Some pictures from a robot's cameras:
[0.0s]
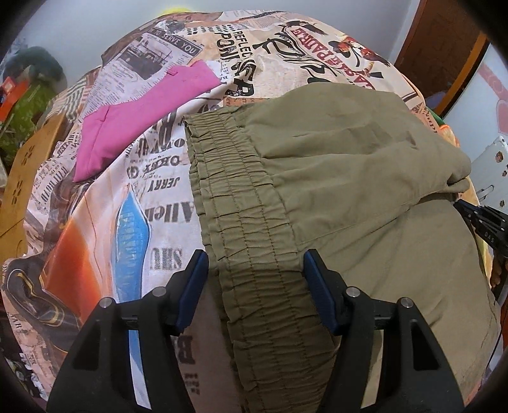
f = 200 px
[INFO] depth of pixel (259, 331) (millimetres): 87
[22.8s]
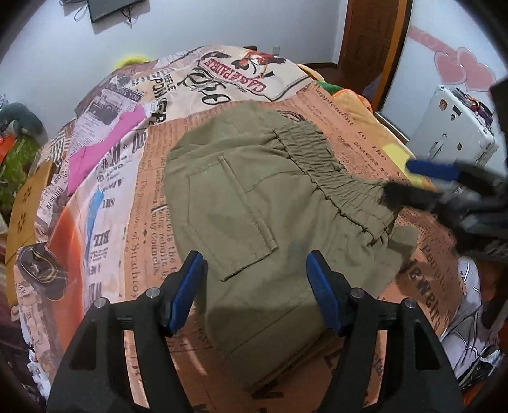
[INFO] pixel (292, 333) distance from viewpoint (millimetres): 90
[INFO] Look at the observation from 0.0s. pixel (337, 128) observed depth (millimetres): 189
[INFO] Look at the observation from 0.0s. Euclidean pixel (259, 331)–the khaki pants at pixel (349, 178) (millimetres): 112
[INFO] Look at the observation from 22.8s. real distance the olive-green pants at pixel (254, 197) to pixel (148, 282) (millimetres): 115
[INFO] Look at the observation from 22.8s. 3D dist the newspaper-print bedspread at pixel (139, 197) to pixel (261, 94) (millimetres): 350
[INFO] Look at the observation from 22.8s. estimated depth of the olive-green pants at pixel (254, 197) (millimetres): 152
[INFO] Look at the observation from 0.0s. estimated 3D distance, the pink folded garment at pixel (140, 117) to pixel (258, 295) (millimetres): 248
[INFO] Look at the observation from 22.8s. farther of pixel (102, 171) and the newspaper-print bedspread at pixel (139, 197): pixel (102, 171)
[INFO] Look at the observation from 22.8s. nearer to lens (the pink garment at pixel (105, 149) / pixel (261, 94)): pink garment at pixel (105, 149)
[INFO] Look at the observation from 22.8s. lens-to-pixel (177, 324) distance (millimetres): 61
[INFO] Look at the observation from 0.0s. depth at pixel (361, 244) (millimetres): 113
